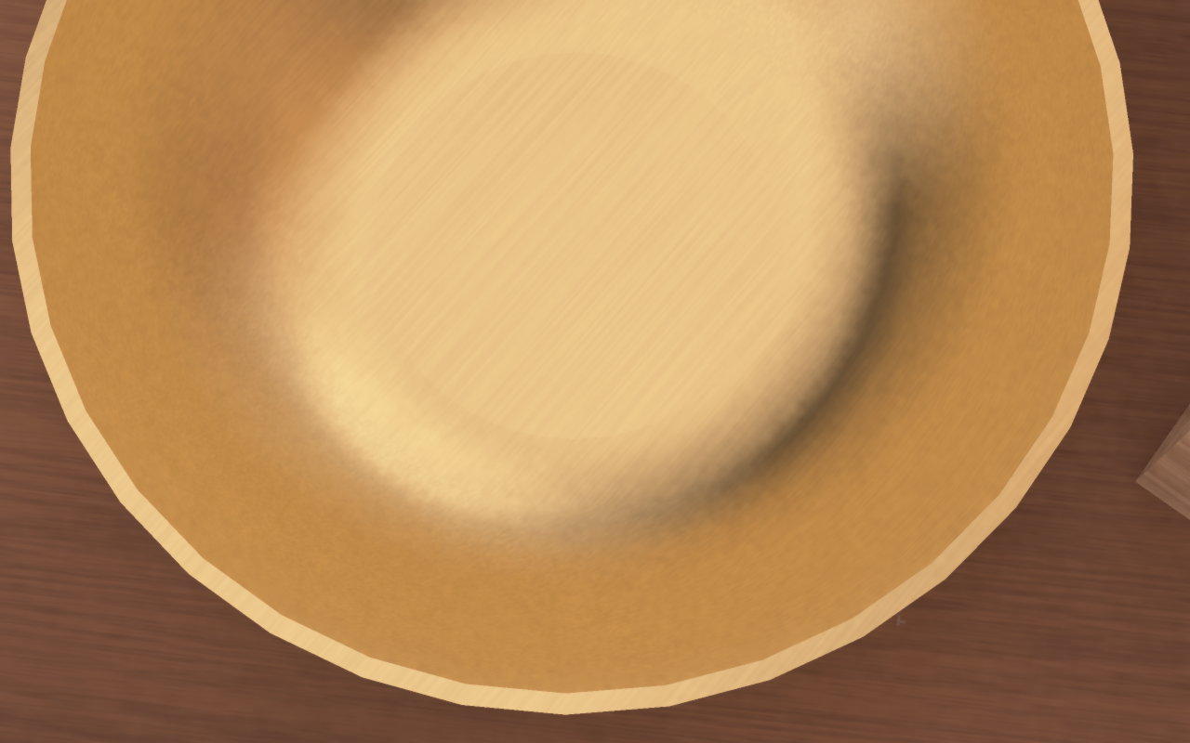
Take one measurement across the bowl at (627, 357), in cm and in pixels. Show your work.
Real size ≈ 15.6 cm
Edge pixels: (41, 357), (1100, 357)
Apparent size = 1100 - 41 = 1059 px
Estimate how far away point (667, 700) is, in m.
0.328
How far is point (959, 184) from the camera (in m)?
0.379
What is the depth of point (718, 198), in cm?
39.4
